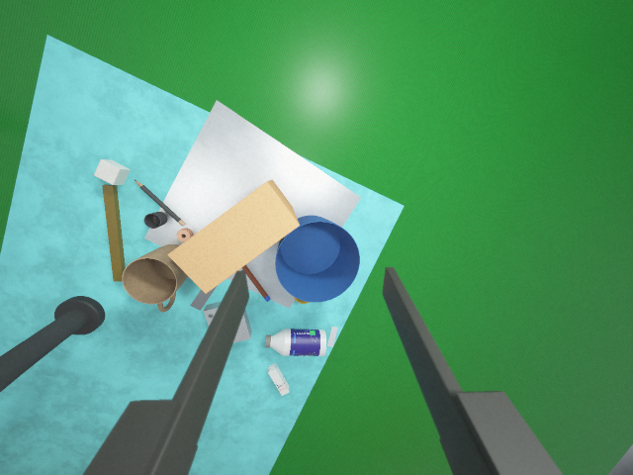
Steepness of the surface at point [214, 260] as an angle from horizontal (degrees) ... 0
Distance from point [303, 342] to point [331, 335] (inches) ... 4.1
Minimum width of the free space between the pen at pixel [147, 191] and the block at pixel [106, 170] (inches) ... 0.6
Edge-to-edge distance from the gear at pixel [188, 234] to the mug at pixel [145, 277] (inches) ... 0.6
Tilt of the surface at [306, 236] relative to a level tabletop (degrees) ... 0
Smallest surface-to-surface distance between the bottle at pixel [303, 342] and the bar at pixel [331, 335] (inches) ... 0.8
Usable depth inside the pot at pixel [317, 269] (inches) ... 5.0
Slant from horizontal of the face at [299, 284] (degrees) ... 86
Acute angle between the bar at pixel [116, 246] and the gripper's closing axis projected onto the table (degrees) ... 84
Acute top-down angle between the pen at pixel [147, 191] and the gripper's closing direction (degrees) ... 50
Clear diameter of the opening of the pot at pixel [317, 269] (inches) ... 6.6
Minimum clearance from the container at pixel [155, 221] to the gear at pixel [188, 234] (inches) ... 1.3
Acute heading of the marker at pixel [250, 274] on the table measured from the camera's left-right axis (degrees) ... 60
